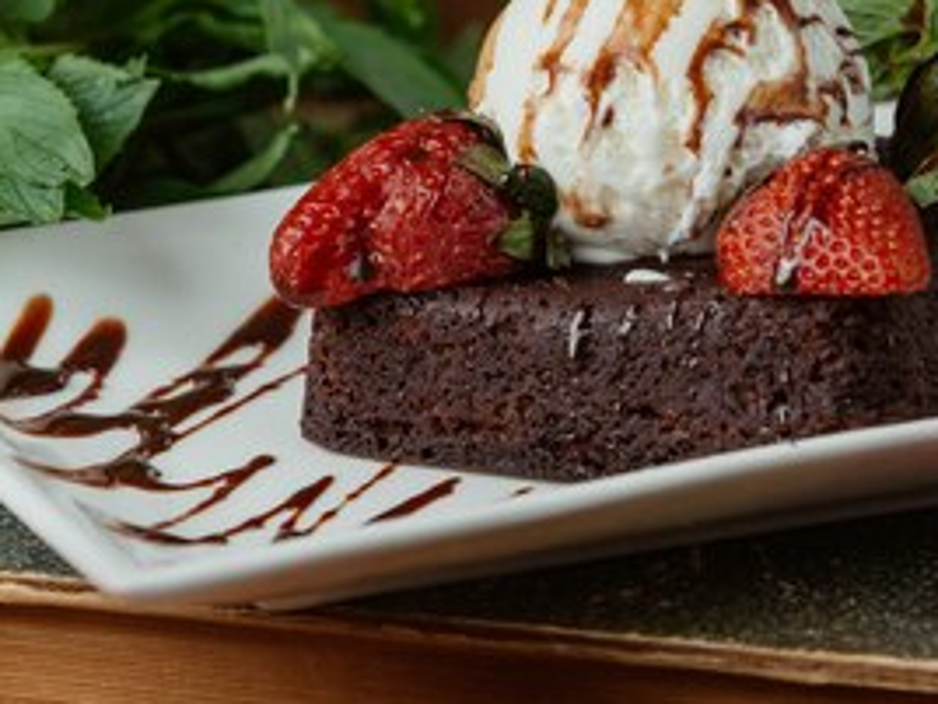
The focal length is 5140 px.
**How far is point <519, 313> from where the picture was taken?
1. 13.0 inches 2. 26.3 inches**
2

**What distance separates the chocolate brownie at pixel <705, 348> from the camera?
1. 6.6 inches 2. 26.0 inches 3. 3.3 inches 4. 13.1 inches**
2

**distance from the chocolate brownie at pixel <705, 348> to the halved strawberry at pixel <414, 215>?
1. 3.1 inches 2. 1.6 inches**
2

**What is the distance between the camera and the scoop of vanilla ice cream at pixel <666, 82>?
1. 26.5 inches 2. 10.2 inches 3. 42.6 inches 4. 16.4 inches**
1

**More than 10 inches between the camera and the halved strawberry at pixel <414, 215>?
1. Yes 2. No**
1

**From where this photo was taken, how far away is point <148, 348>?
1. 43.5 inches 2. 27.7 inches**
2

